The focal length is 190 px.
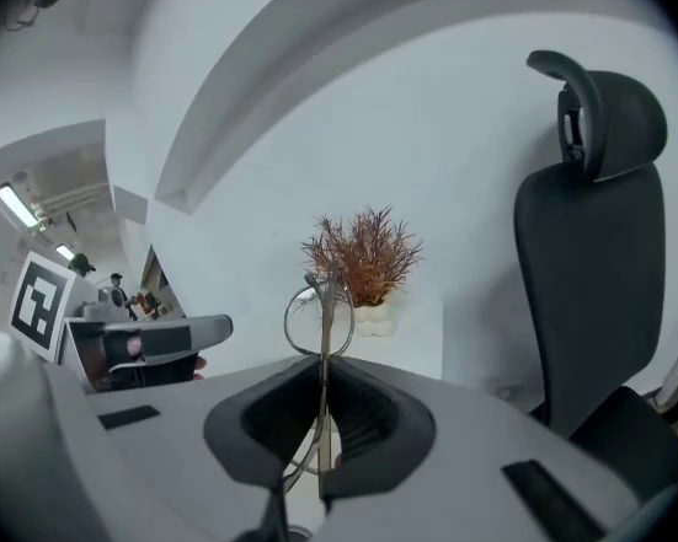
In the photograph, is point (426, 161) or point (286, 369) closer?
point (286, 369)

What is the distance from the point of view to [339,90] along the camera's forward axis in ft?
0.995

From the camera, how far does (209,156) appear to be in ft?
1.802

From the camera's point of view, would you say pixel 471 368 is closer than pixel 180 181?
Yes

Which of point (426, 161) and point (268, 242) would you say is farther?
point (268, 242)

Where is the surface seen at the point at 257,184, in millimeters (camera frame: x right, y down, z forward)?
(-251, -267, 512)

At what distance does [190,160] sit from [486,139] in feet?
3.070

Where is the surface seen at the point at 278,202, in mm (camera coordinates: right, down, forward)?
(-176, -201, 505)

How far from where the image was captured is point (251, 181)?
514 millimetres

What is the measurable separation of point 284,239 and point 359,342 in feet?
1.220

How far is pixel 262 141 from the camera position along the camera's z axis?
43.7cm

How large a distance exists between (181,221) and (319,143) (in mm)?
829

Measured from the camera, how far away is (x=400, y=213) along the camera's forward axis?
38.0cm

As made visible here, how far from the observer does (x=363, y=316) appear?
0.372 metres

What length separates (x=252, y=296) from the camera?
0.789 metres

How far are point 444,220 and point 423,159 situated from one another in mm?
130

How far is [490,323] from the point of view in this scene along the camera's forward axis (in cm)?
38.5
